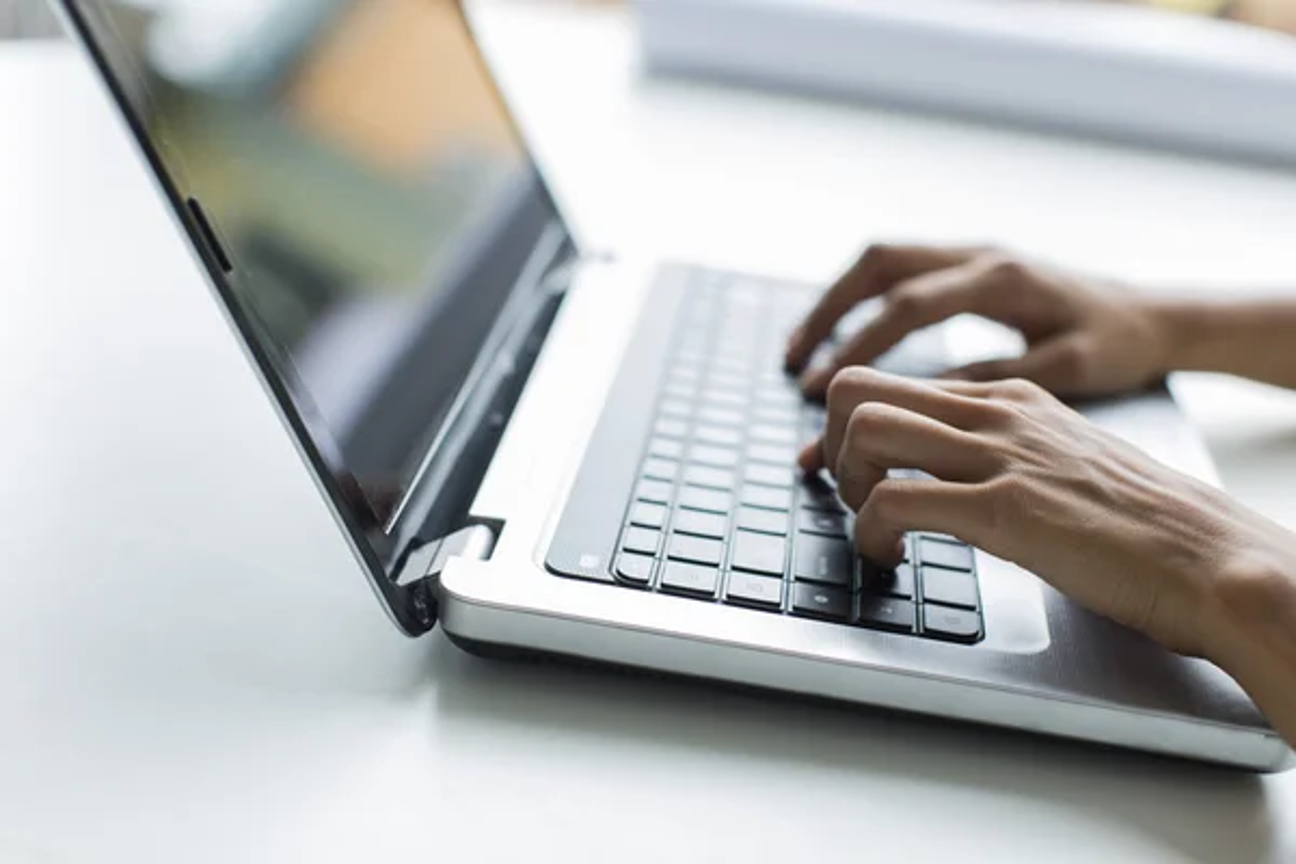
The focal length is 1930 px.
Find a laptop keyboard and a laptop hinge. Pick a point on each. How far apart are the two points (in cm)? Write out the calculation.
Laptop keyboard: at (761, 497), depth ~ 78.5 cm
Laptop hinge: at (443, 551), depth ~ 73.4 cm
Offset in the image plane ~ 12.5 cm
Depth offset = 78.5 - 73.4 = 5.1 cm
Distance = sqrt(offset in the image plane**2 + depth offset**2) = sqrt(12.5**2 + 5.1**2) = 13.5 cm
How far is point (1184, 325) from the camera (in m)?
0.915
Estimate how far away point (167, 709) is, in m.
0.710
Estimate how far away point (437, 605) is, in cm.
72.6
